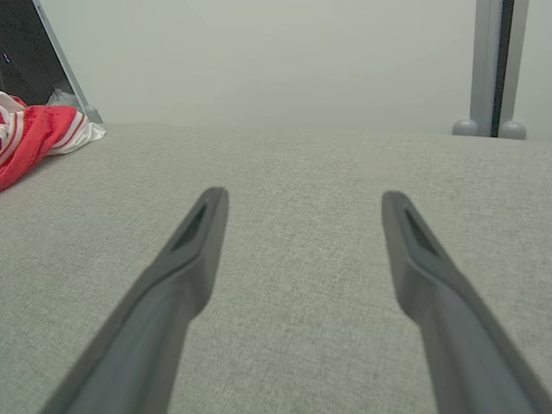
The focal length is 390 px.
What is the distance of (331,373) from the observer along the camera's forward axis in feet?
0.617

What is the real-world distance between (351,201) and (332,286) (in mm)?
84

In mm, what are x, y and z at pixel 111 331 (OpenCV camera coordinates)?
(-27, 21, 68)

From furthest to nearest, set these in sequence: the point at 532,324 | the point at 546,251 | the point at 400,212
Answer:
the point at 546,251, the point at 532,324, the point at 400,212

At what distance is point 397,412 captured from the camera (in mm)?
168

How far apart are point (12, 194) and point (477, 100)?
0.638 meters

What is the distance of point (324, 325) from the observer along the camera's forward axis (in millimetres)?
209

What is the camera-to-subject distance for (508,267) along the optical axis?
210 millimetres

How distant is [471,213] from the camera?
252mm

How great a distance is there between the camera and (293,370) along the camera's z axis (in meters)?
0.194

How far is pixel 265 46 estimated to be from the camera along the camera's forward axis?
70.9 cm

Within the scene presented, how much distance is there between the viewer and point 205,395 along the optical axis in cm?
19.7

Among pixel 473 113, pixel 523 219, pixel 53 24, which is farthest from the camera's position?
pixel 53 24

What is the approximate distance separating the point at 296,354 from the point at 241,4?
0.655m

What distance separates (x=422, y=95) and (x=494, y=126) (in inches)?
5.12

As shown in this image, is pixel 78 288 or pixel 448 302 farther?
pixel 78 288

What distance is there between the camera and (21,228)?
0.367 metres

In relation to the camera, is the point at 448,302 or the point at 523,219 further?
the point at 523,219

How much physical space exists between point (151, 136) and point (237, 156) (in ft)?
0.573

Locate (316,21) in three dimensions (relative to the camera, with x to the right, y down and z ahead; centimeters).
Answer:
(6.7, -31.3, 63.0)

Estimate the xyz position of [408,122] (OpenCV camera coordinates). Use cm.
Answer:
(23.3, -14.9, 65.5)

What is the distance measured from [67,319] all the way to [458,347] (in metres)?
0.258
